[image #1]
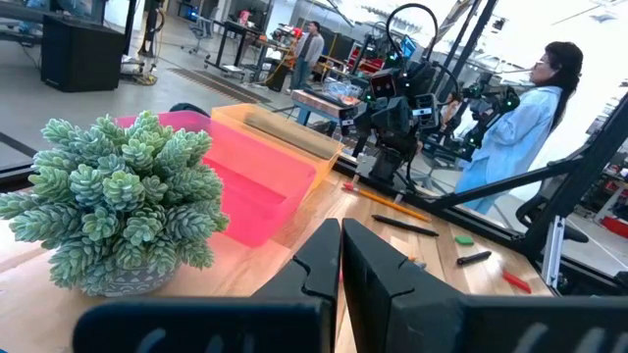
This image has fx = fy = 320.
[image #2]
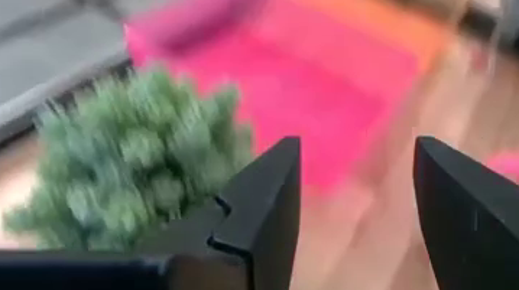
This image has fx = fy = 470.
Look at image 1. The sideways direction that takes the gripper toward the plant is left.
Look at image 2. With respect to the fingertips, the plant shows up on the left side of the frame.
